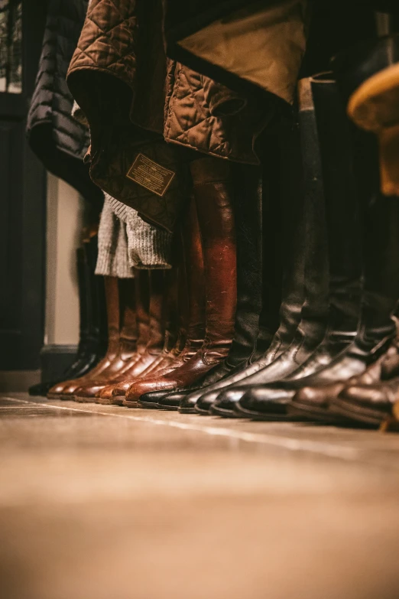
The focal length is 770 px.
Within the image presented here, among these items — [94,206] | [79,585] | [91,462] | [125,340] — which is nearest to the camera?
[79,585]

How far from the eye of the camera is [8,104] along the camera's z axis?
11.7 feet

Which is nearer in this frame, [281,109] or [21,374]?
[281,109]

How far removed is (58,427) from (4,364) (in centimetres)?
253

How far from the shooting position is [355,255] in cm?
111

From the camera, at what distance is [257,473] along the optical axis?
552 mm

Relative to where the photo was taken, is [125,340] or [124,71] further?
[125,340]

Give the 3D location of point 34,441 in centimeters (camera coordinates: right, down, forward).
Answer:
(-18, 16, 85)

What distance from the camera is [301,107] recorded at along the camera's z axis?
3.99 feet

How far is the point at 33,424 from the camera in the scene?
1.11 metres

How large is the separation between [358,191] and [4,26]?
122 inches

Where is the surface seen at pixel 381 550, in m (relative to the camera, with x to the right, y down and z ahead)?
(0.08, 0.11, 0.34)

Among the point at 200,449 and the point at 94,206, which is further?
the point at 94,206

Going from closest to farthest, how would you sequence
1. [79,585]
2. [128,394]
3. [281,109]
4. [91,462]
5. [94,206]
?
[79,585], [91,462], [281,109], [128,394], [94,206]

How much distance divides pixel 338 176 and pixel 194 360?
674 millimetres

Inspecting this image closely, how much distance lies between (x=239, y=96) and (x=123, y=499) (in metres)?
0.94

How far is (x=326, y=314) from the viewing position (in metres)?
1.18

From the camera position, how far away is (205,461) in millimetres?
635

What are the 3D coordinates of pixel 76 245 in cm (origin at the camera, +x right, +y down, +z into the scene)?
(-54, -23, 336)

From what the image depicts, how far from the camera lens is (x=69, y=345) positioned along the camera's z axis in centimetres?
334

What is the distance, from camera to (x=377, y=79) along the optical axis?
574mm

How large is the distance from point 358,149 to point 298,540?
0.75m

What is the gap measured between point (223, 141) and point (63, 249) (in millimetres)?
2019
